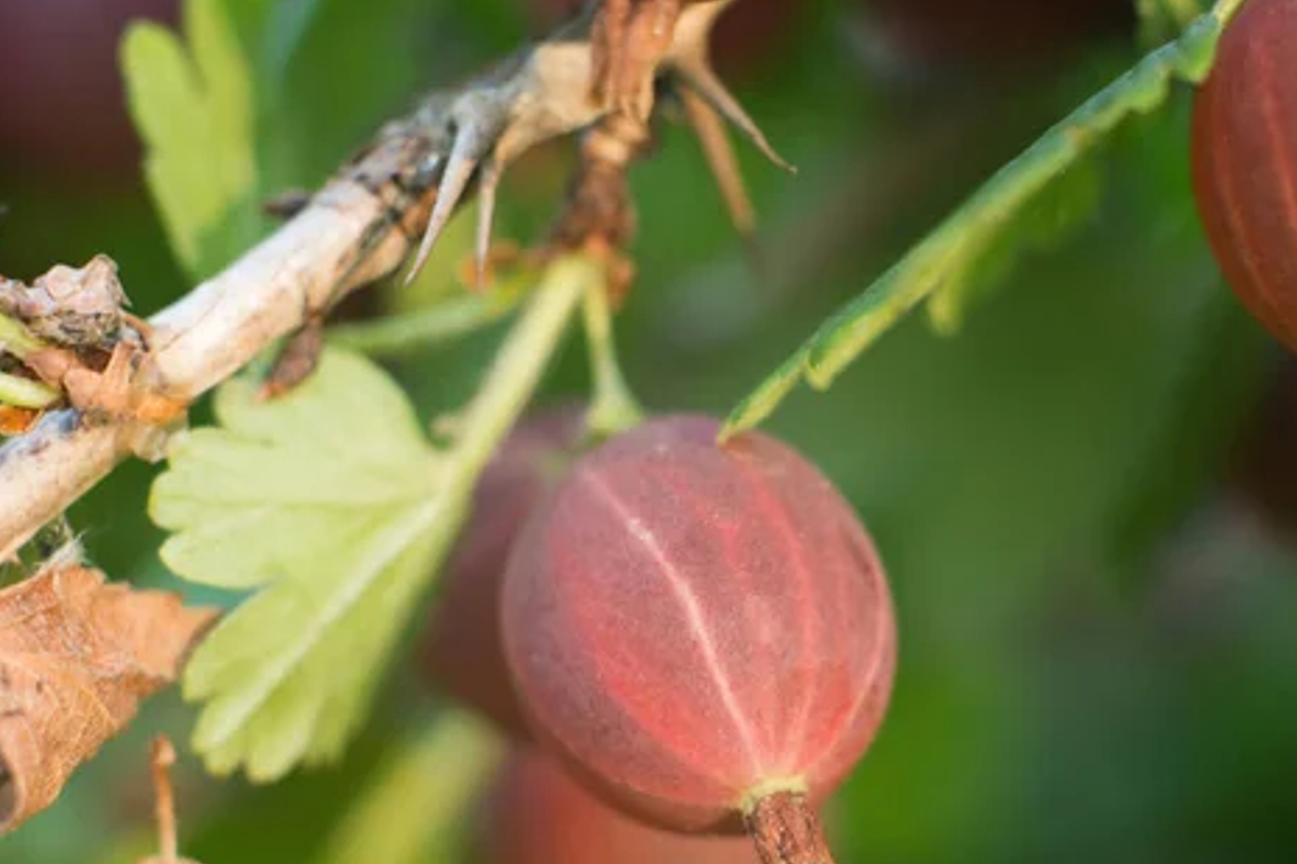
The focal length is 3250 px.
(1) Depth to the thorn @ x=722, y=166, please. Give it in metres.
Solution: Approximately 0.154 m
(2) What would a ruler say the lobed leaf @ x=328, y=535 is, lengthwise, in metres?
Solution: Approximately 0.028 m
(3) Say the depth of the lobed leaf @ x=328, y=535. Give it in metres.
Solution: Approximately 0.150 m
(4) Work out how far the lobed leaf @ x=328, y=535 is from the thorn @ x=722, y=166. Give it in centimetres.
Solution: Approximately 2.5 cm
